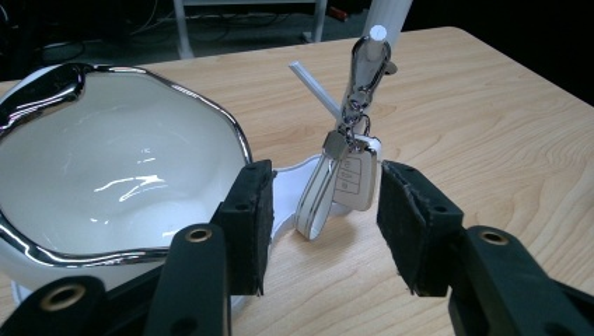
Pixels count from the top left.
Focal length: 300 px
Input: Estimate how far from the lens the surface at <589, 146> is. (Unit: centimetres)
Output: 36.8 centimetres.
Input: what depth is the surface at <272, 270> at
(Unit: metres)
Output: 0.220 metres.
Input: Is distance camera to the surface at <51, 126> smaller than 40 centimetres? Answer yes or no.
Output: Yes.
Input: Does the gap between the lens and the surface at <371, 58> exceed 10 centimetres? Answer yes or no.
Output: Yes.
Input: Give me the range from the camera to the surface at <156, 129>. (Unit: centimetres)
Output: 20.6 centimetres.
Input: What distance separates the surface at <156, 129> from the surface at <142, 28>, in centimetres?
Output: 173.0 centimetres.
